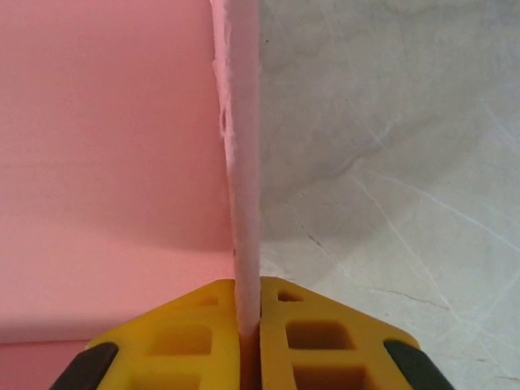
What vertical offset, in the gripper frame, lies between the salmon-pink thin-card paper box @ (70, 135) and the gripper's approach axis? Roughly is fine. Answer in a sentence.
Aligning the fingers with the salmon-pink thin-card paper box @ (70, 135), as seen in the wrist camera, takes a vertical move of 3 centimetres up.
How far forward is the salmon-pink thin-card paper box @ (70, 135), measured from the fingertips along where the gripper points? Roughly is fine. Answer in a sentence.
For the fingertips to be even with the salmon-pink thin-card paper box @ (70, 135), the arm must advance 2 centimetres.
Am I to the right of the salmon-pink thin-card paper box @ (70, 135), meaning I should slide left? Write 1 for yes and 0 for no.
1
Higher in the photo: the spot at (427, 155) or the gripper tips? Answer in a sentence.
In the photo, the spot at (427, 155) appears higher than the gripper tips.
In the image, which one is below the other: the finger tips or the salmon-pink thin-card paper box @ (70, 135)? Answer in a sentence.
In the image, the finger tips are below the salmon-pink thin-card paper box @ (70, 135).
